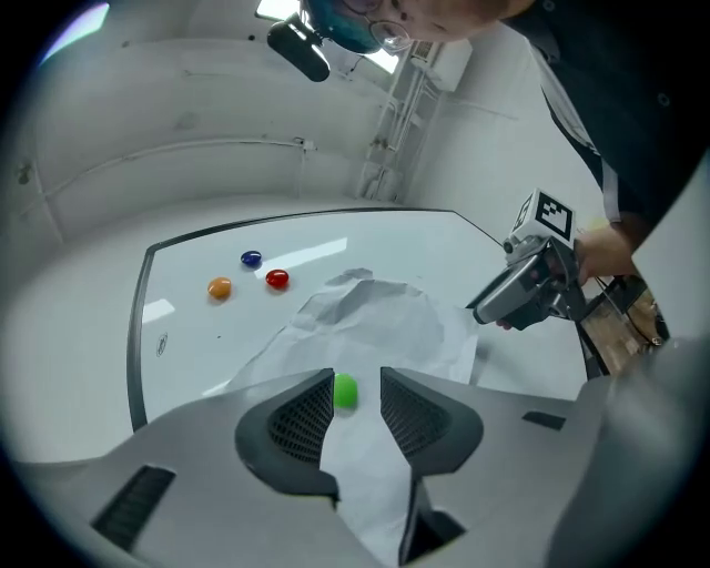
Can you tell me whether point (325,256) or point (230,325) is closer to the camera?

point (230,325)

Tell me if point (385,290) is nearer to the camera than 0.1 meters. Reply YES or NO.

NO

Along the viewing direction, how far away is point (371,201), in metres?

2.10

